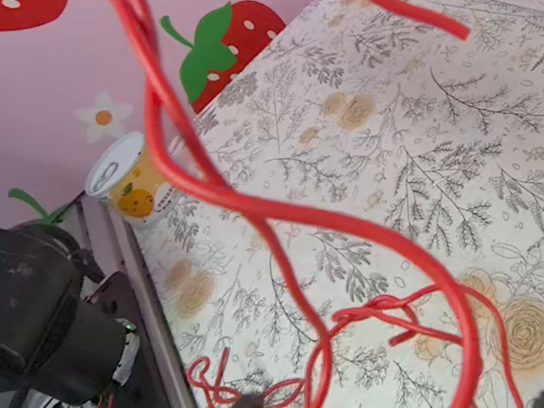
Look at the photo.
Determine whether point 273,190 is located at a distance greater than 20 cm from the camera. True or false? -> True.
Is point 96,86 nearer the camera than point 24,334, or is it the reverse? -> Point 24,334.
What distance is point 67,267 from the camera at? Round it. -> 44 cm.
